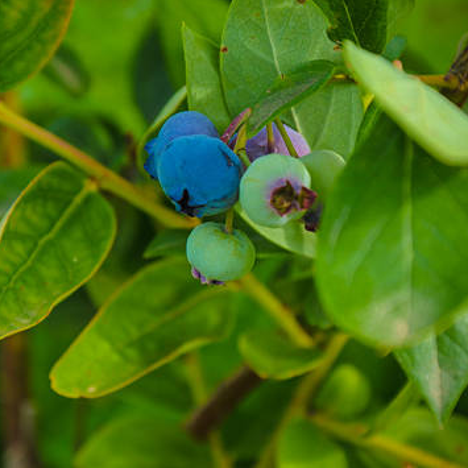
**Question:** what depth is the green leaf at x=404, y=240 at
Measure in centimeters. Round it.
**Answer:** That's 13cm.

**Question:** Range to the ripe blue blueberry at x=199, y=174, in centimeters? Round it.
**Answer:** The camera is 15cm from the ripe blue blueberry at x=199, y=174.

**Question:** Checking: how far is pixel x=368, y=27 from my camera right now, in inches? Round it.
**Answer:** The camera is 6in from pixel x=368, y=27.

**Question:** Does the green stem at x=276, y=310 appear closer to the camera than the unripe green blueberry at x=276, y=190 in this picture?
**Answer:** No

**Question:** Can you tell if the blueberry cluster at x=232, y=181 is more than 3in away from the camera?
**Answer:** Yes

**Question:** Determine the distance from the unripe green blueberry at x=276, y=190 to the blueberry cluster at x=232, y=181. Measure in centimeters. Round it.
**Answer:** Estimated: 1cm.

